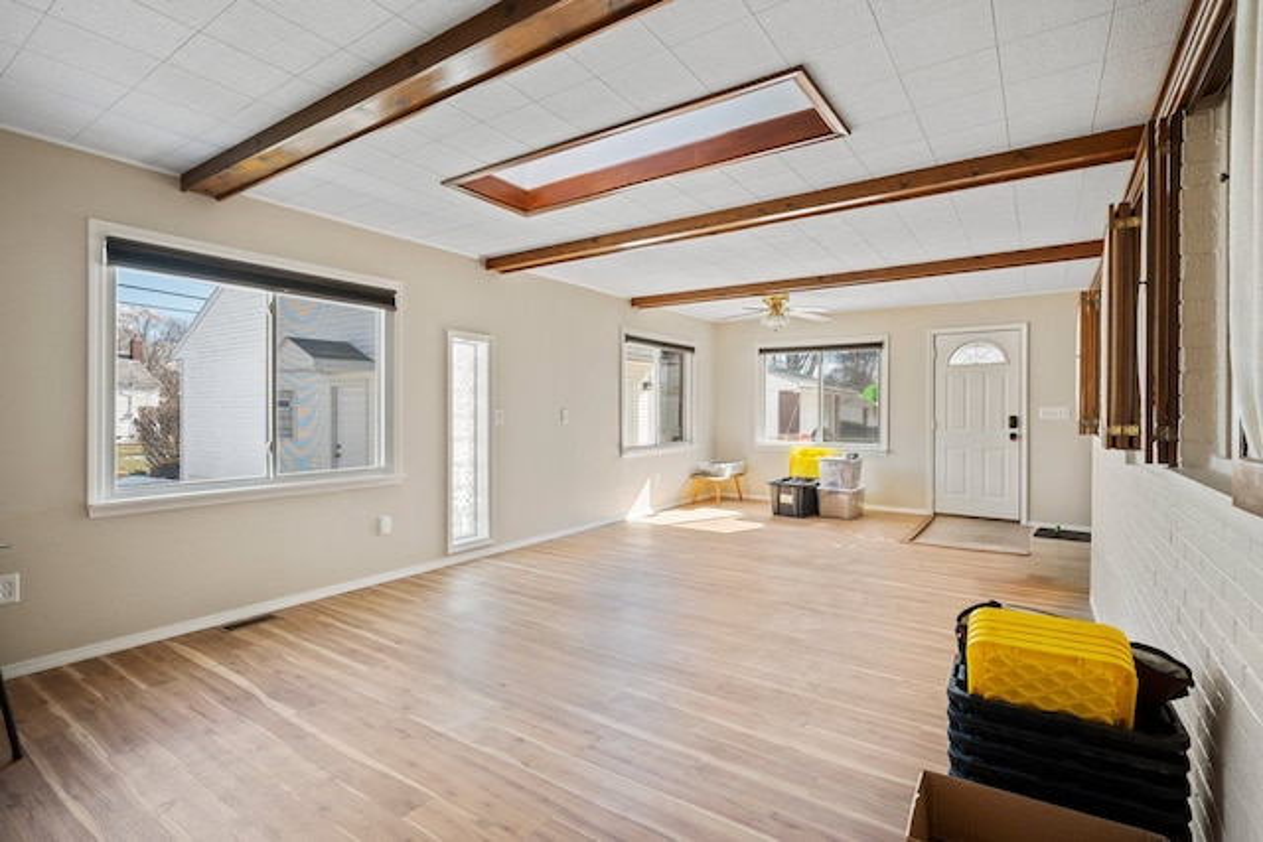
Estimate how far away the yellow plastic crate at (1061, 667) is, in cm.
146.2
